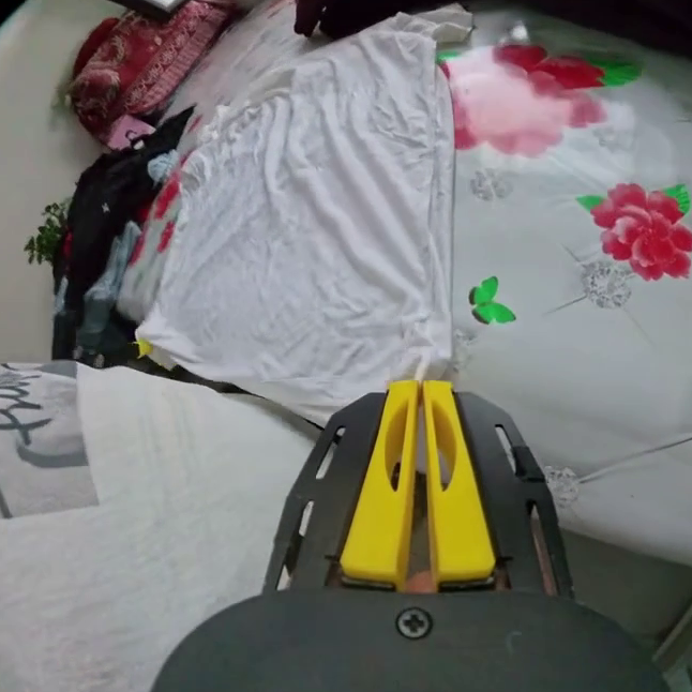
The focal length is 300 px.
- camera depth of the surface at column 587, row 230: 19.4 centimeters.
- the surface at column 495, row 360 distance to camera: 22.1 centimeters.
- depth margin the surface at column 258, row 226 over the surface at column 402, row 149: 12.3 centimeters.
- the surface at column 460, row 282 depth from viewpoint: 25.3 centimeters.
